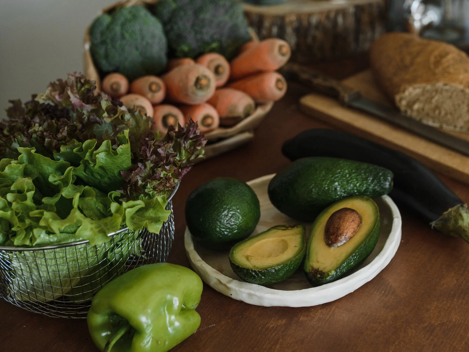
Operator: Tell me how far into the scene the loaf of bread sits, measured from the camera.
Robot: 83.4 centimetres
Operator: The loaf of bread at (x=437, y=84) is how far from point (x=439, y=222)?
Robot: 21.0 centimetres
Operator: How far does the whole avocado at (x=324, y=185) lie from the point of view of this shot?
Robot: 68.1 centimetres
Operator: Between the orange carrot bunch at (x=206, y=87) and the kitchen knife at (x=383, y=112), what's the distance?
Robot: 22.7 centimetres
Operator: Tell me how far into the scene the eggplant sits, measured from the camera.
Robot: 72.4 centimetres
Operator: Which is closer to the camera if you compare the kitchen knife and the shallow white dish?
Robot: the shallow white dish
Operator: Need depth of the orange carrot bunch from the camera.
Robot: 78.7 centimetres
Operator: What's the distance from my viewpoint to point (x=336, y=90)?
Robot: 90.6 centimetres
